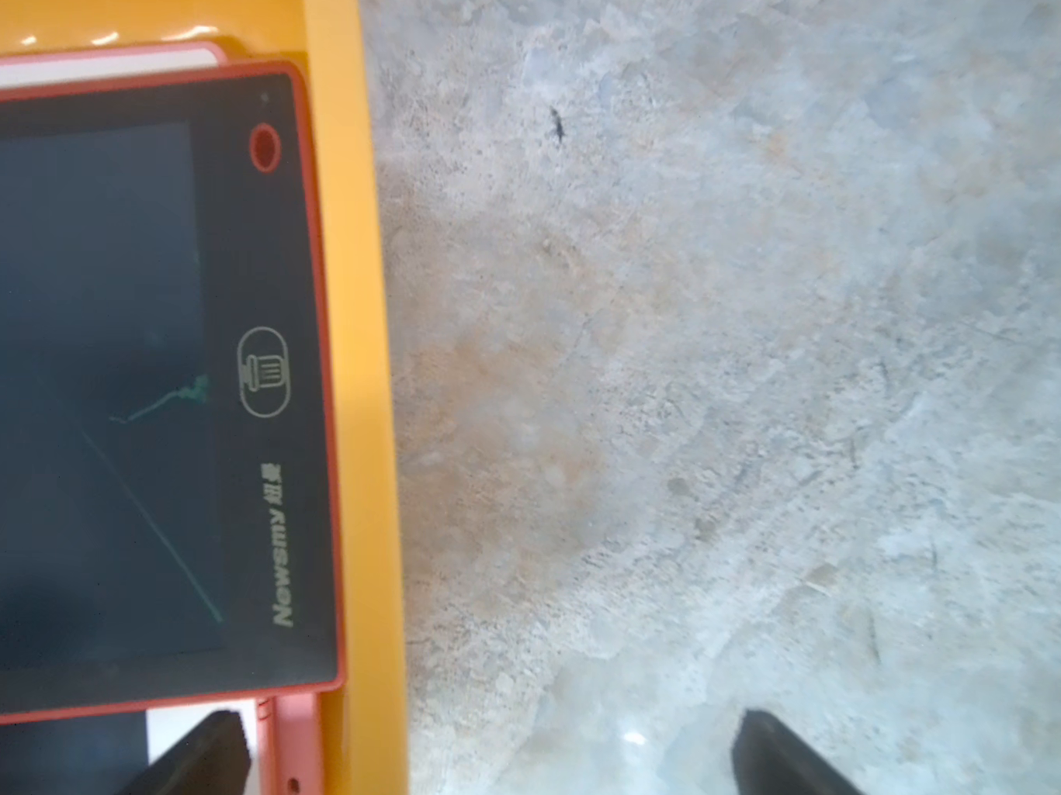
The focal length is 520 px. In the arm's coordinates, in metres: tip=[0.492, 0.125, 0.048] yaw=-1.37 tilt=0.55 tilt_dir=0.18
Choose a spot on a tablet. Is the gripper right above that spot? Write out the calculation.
Tablet: pixel (60, 476)
Going straight down, the gripper lands at: (502, 668)
Error right in the image ≈ -0.092 m
Error up in the image ≈ 0.044 m
Image right, in the arm's axes = (cos(yaw), sin(yaw)) = (cos(-1.37), sin(-1.37)) = (0.199, -0.980)
Image up, in the arm's axes = (-sin(yaw), cos(yaw)) = (0.980, 0.199)
Move = error right * image right + error up * image up = -0.092 * (0.199, -0.980) + 0.044 * (0.980, 0.199) = (0.025, 0.099) m
New position = tip + move = (0.492, 0.125) + (0.025, 0.099) = (0.517, 0.224) m
Distance to move = sqrt(0.025^2 + 0.099^2) = 0.102 m
Lined up (within 0.02 m)? 0.102 >= 0.02, so no
